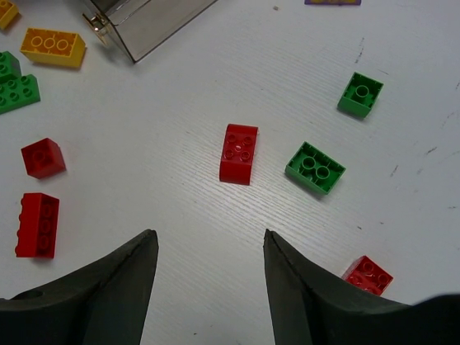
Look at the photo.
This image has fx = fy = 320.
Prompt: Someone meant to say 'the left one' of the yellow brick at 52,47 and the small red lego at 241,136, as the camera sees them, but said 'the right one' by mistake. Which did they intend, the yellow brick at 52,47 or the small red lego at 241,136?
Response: the yellow brick

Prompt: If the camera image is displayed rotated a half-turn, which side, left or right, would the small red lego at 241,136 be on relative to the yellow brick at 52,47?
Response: left

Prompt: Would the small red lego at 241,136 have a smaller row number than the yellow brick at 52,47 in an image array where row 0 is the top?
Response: no

